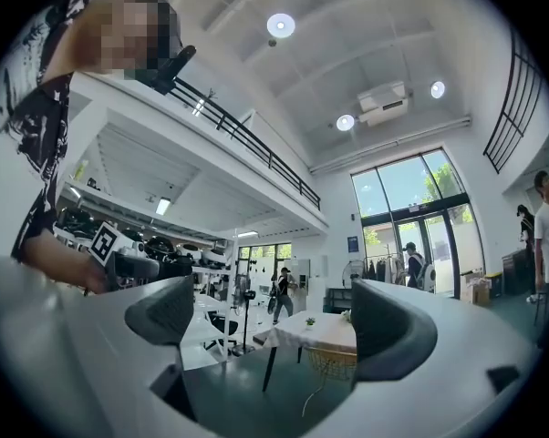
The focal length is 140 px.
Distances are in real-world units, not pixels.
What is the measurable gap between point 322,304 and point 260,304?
2.755 metres

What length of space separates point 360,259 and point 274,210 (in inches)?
117.58

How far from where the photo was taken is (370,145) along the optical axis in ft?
13.222

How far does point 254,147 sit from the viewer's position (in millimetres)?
2851

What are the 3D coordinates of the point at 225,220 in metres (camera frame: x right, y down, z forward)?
(-1.642, 0.066, 4.472)

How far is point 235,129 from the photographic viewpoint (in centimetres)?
236.5

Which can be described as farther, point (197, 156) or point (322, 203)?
point (322, 203)

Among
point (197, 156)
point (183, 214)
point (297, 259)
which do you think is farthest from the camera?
point (297, 259)

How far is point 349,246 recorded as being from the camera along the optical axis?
13.254 ft

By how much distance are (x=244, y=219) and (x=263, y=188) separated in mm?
2320

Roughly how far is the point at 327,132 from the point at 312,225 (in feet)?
11.820

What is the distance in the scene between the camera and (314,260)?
14.341 ft

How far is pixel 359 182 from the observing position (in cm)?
460.8

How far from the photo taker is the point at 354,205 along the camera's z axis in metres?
4.360

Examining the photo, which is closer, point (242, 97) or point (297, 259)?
point (242, 97)

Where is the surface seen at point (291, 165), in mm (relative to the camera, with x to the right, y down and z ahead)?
(561, -1762, 4317)

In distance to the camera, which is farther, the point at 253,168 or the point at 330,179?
the point at 330,179

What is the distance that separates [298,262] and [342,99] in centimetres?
554.0

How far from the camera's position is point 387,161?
13.214ft

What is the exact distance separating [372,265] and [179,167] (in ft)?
17.361

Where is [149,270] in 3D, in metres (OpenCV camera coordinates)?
(-0.185, 0.079, 0.153)

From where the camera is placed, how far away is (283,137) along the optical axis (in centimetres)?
417.6

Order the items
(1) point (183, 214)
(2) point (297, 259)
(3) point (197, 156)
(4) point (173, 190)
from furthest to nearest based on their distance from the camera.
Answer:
(2) point (297, 259) > (1) point (183, 214) > (4) point (173, 190) > (3) point (197, 156)
